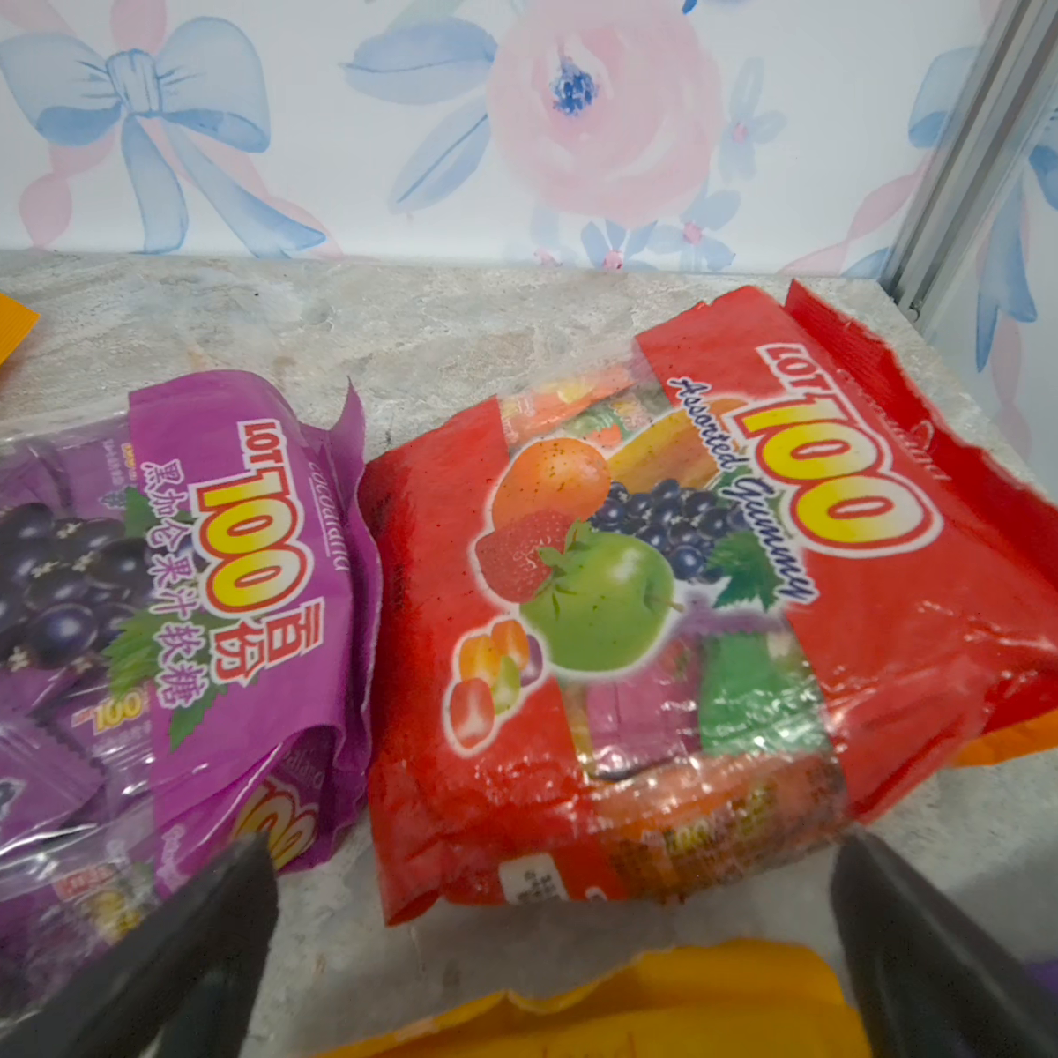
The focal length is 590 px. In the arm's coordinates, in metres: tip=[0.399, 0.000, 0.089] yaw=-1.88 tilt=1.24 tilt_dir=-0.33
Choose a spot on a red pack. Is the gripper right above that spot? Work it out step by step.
Red pack: pixel (718, 588)
Going straight down, the gripper lands at: (549, 972)
Error right in the picture ≈ 0.032 m
Error up in the picture ≈ 0.053 m
Picture right, in the arm's axes = (cos(yaw), sin(yaw)) = (cos(-1.88), sin(-1.88)) = (-0.304, -0.953)
Picture up, in the arm's axes = (-sin(yaw), cos(yaw)) = (0.953, -0.304)
Move = error right · picture right + error up · picture up = 0.032 · (-0.304, -0.953) + 0.053 · (0.953, -0.304) = (0.041, -0.047) m
Goal = tip + move = (0.399, 0.000) + (0.041, -0.047) = (0.440, -0.047) m
Length of the move = √(0.041² + (-0.047)²) = 0.062 m
Lined up (within 0.02 m)? 0.062 ≥ 0.02, so no
